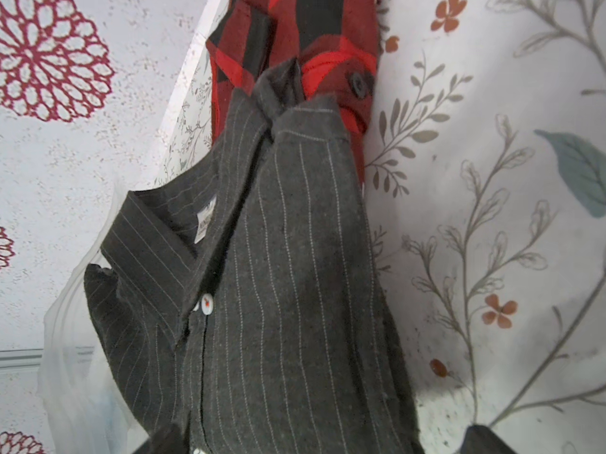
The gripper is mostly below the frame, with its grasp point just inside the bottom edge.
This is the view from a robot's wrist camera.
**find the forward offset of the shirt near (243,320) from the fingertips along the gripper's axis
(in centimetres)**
6.1 cm

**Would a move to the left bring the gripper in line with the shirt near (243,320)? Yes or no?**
Yes

